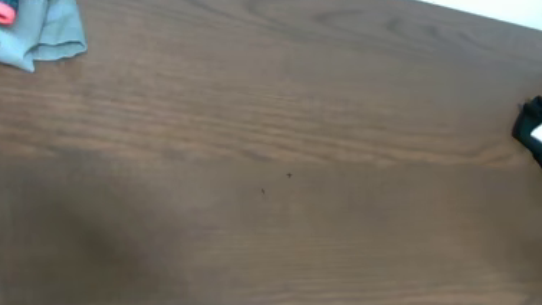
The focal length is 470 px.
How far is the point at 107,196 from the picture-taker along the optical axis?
1.318ft

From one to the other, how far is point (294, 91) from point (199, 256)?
24.6 centimetres

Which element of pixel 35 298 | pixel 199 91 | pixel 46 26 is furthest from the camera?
pixel 199 91

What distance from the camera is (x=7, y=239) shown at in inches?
13.97

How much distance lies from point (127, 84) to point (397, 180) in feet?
1.033

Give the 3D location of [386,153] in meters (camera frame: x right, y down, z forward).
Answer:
(0.140, 0.001, 0.561)

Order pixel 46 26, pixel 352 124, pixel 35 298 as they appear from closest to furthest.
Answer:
pixel 35 298 < pixel 46 26 < pixel 352 124

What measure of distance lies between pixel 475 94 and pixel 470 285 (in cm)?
33.8

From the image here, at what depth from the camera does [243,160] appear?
1.561ft

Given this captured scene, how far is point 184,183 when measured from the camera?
436mm

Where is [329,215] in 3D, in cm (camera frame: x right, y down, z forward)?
(6.1, 6.4, 47.6)

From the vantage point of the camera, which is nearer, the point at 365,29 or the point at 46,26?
the point at 46,26

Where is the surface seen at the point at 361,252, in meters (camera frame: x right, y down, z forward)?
(0.092, 0.101, 0.463)

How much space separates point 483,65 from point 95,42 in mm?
607

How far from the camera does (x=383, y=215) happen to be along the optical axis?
19.80 inches

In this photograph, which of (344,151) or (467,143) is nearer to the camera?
(344,151)

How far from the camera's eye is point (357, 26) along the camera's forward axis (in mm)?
693

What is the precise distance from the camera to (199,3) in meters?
0.589

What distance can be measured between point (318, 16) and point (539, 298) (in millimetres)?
463

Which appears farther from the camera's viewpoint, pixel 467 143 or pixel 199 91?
pixel 467 143

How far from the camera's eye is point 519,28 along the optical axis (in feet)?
2.993

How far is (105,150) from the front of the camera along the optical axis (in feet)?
1.398

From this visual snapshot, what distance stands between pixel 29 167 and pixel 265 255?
211 mm
